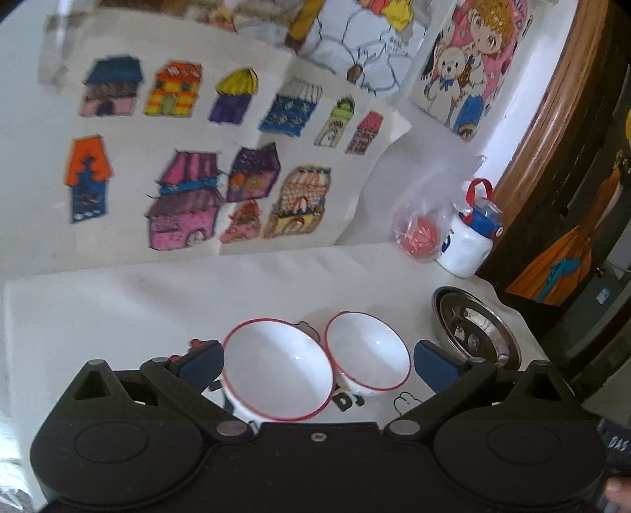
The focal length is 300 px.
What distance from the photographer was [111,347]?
0.187 metres

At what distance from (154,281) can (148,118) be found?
153mm

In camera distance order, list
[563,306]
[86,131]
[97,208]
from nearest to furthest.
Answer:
1. [86,131]
2. [97,208]
3. [563,306]

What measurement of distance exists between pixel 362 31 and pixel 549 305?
4.382ft

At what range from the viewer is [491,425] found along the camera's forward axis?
5.1 centimetres

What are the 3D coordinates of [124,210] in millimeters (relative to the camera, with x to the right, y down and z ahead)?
(-175, -56, 222)

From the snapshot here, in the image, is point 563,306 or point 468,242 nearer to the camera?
point 468,242

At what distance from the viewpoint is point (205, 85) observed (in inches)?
7.53

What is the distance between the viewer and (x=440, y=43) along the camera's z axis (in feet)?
0.910

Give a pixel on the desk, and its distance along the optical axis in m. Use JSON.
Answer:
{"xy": [118, 300], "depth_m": 0.221}

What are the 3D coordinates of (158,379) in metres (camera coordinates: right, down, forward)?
(-0.049, 0.033, 0.076)

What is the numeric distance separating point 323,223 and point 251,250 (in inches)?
4.21

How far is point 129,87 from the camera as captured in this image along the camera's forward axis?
154 mm

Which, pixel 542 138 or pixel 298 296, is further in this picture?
pixel 542 138

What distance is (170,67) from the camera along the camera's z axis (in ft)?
0.534

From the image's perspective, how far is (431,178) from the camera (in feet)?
1.597

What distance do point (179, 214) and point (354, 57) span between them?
0.240 meters

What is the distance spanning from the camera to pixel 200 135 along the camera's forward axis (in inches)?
8.71
